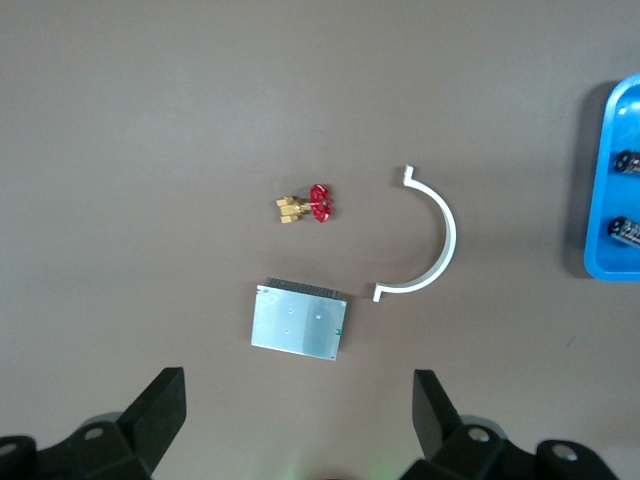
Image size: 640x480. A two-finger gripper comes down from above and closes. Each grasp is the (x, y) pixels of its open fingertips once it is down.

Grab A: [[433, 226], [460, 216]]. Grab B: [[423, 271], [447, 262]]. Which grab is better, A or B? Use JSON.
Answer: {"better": "A", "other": "finger_hits_object"}

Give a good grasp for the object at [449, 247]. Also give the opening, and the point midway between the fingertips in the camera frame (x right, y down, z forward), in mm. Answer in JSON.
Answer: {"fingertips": [[435, 243], [457, 248]], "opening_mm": 31, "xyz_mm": [176, 2, 552]}

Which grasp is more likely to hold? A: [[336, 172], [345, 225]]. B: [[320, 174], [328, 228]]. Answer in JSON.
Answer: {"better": "B", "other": "misses"}

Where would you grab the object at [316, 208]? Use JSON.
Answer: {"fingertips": [[305, 204], [336, 199]]}

